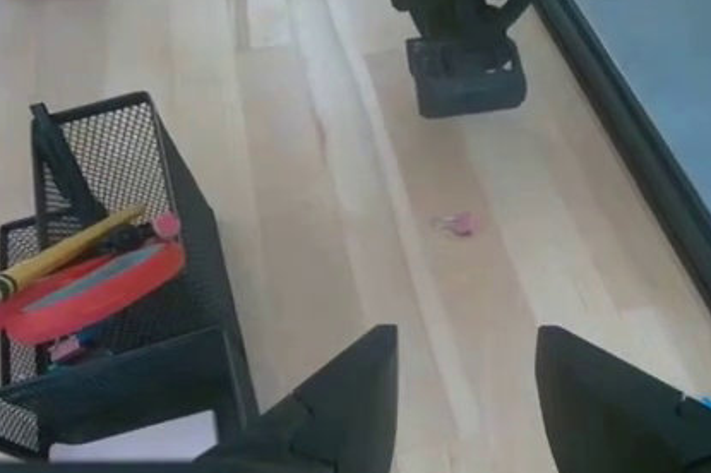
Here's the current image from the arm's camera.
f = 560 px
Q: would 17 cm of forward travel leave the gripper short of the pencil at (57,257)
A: no
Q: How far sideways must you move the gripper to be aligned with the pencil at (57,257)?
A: left by 12.9 cm
